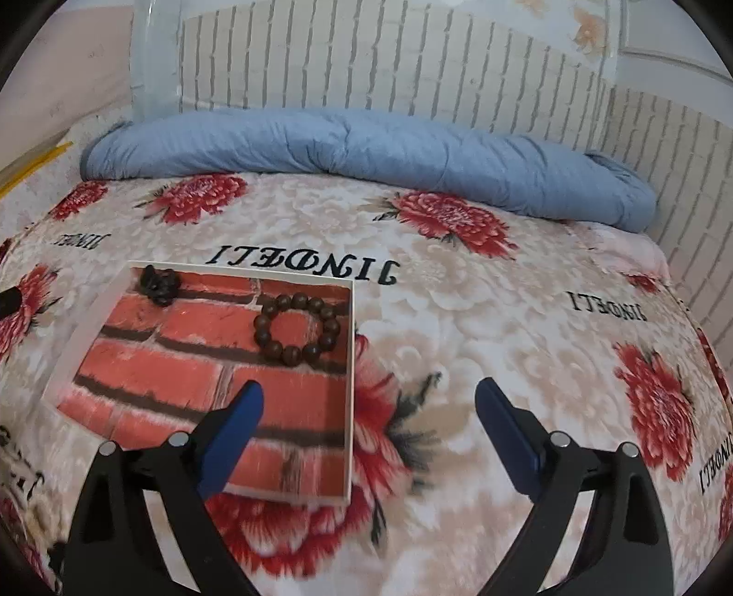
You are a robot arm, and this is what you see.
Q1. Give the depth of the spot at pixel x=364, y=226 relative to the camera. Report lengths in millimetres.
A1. Estimated at 484 mm.

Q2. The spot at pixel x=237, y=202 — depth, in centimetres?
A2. About 51.7 cm.

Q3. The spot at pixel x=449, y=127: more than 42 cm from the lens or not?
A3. yes

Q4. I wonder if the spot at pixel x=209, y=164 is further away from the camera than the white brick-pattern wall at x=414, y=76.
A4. no

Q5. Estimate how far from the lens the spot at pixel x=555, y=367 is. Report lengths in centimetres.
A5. The depth is 29.5 cm.

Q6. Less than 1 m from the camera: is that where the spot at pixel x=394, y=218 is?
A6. yes

